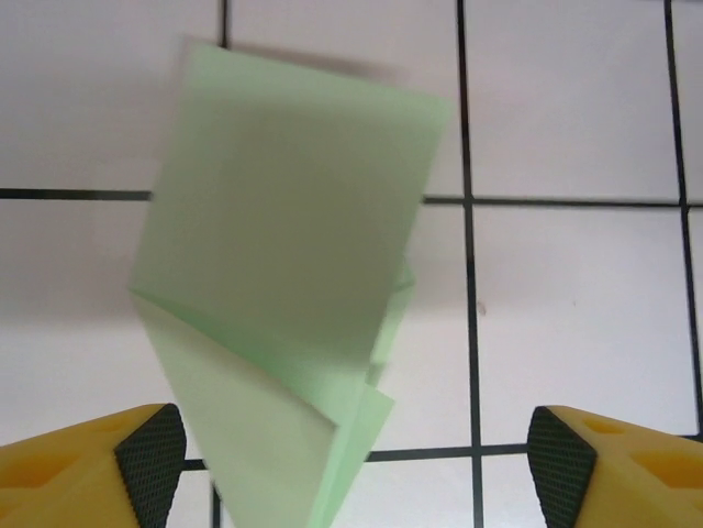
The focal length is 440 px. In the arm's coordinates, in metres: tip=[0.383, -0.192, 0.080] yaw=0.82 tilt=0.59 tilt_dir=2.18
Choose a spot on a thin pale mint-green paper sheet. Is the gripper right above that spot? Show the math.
Thin pale mint-green paper sheet: pixel (293, 178)
Going straight down, the gripper lands at: (328, 377)
Error right in the picture ≈ -0.014 m
Error up in the picture ≈ 0.077 m
Picture right, in the arm's axes = (cos(yaw), sin(yaw)) = (cos(0.82), sin(0.82)) = (0.682, 0.731)
Picture up, in the arm's axes = (-sin(yaw), cos(yaw)) = (-0.731, 0.682)
Move = error right × picture right + error up × picture up = -0.014 × (0.682, 0.731) + 0.077 × (-0.731, 0.682) = (-0.066, 0.042) m
Goal = tip + move = (0.383, -0.192) + (-0.066, 0.042) = (0.317, -0.150) m
Length of the move = √((-0.066)² + 0.042²) = 0.078 m
Lined up (within 0.02 m)? 0.078 ≥ 0.02, so no
